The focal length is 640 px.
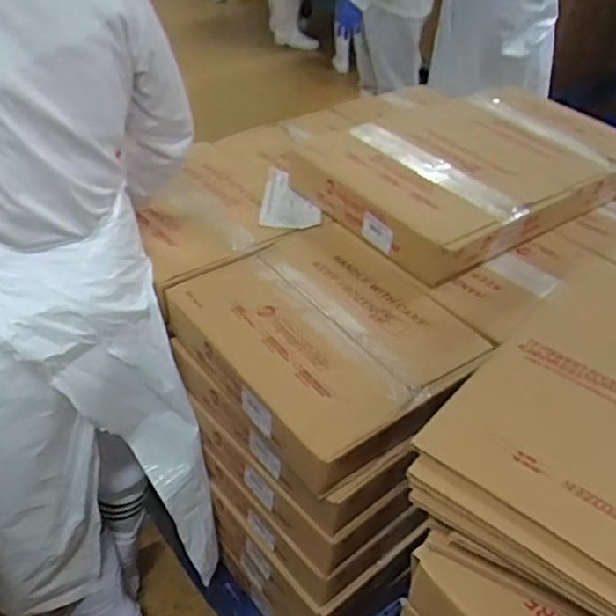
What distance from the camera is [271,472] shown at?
0.944 meters

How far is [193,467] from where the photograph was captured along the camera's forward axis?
1111mm

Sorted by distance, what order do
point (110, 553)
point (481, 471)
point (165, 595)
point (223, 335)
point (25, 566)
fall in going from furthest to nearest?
point (165, 595), point (110, 553), point (25, 566), point (223, 335), point (481, 471)

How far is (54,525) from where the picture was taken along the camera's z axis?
1.060 metres

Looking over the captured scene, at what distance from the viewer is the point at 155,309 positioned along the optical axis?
3.357 feet

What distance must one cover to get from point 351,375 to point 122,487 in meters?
0.573

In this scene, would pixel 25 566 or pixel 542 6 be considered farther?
pixel 542 6

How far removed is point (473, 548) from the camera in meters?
0.639

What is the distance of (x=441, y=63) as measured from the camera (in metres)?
2.631

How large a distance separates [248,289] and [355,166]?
13.47 inches

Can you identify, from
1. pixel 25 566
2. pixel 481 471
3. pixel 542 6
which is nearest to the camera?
pixel 481 471

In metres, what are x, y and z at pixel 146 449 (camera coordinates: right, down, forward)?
(-0.269, 0.235, 1.063)

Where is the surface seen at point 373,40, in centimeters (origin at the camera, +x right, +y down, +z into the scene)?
(24.3, -98.9, 241.5)

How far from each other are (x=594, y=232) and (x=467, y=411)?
528 millimetres

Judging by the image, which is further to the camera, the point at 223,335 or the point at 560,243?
the point at 560,243

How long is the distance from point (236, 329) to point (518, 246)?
550mm

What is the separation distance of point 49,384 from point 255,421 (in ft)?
1.000

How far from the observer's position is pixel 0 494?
3.191 feet

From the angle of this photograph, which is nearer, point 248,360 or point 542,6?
point 248,360

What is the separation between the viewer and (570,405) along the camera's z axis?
0.778 m

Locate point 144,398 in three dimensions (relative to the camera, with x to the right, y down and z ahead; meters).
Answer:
(-0.265, 0.147, 1.040)

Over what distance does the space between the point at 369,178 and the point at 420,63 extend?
1.632 meters

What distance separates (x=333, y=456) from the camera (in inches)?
31.03
